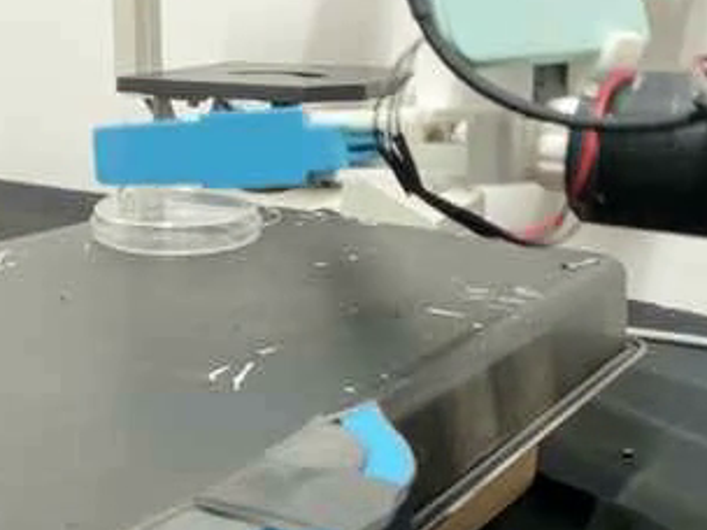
**Question:** the depth at point <273, 373>, in centimeters? No need to be exact.
**Answer:** Approximately 33 cm

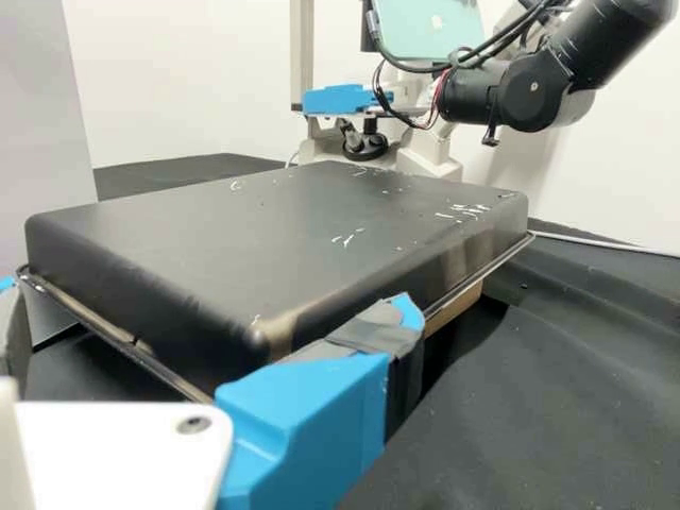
**Question:** the depth at point <249, 82>, in centimeters? No need to be exact.
**Answer:** Approximately 117 cm

